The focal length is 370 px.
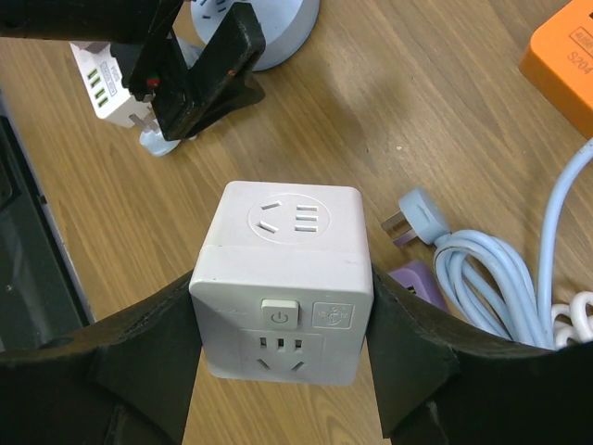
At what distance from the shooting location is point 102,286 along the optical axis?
0.370m

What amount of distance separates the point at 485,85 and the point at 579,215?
10.2cm

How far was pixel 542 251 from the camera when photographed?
0.208m

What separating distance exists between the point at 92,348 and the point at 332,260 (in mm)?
72

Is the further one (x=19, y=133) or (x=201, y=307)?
(x=19, y=133)

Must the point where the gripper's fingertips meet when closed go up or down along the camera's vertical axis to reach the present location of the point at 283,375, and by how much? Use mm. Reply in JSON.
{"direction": "down", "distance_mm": 36}

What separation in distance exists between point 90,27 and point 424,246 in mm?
231

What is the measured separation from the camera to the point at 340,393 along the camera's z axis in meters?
0.278

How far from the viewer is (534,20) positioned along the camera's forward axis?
23.3cm

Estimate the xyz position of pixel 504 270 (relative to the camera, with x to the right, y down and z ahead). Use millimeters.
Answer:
(112, 25, 198)

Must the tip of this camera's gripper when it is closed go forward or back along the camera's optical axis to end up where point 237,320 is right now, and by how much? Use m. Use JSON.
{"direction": "back", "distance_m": 0.028}

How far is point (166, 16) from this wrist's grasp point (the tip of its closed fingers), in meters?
0.129

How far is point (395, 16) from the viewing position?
265 mm

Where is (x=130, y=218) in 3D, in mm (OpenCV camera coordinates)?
(-164, -7, 356)

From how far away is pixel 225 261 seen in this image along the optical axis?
12.0 cm

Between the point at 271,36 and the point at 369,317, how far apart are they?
0.224 meters

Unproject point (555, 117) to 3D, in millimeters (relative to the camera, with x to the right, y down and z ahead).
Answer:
(162, -68, 228)

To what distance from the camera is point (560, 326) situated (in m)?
0.216

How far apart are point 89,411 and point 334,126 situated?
250mm

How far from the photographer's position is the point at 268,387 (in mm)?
300

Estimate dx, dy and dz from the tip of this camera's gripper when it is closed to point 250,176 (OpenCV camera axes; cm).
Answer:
(-3.5, -6.0, 15.8)

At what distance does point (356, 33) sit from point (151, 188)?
8.86 inches

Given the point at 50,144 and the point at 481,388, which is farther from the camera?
the point at 50,144

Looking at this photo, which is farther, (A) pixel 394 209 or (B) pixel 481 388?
(A) pixel 394 209

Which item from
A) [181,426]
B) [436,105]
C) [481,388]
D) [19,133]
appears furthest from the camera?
[19,133]

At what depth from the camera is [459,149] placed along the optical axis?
249 mm

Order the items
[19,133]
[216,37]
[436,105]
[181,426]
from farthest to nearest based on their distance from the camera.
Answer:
[19,133], [436,105], [216,37], [181,426]
